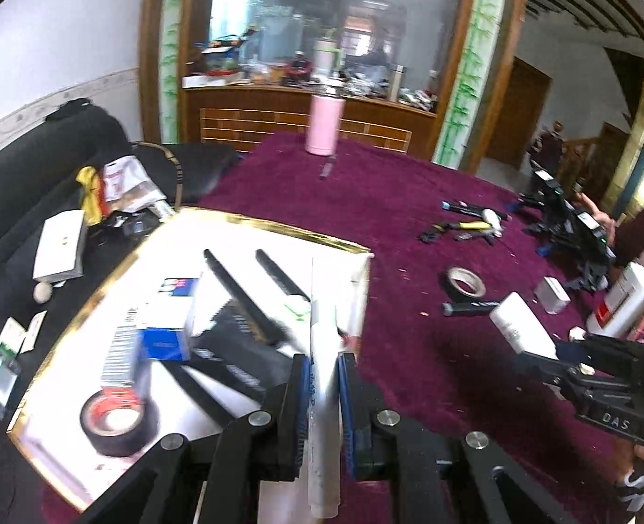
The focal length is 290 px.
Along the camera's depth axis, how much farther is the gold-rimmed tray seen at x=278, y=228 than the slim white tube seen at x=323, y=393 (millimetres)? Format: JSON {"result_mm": 214}
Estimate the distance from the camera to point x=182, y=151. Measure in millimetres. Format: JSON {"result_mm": 1125}
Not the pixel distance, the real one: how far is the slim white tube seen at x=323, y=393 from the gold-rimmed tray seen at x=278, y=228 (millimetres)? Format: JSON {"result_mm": 237}
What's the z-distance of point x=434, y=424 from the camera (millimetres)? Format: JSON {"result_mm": 205}
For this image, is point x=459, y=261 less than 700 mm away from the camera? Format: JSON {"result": true}
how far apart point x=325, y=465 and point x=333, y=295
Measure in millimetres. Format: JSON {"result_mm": 76}
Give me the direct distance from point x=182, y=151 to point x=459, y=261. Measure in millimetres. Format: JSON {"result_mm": 1218}
